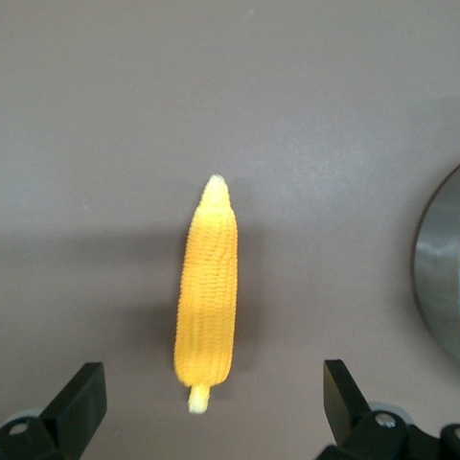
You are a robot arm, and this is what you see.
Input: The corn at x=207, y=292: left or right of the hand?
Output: With respect to the fingers, the corn at x=207, y=292 is located on the left.
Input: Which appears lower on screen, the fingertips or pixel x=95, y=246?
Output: In the image, the fingertips appear lower than pixel x=95, y=246.
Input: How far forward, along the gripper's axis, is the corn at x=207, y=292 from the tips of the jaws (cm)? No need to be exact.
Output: In the pointing direction, the distance still to close between the jaws and the corn at x=207, y=292 is 14 cm.
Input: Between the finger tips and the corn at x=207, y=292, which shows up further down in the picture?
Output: In the picture, the finger tips appear further down.
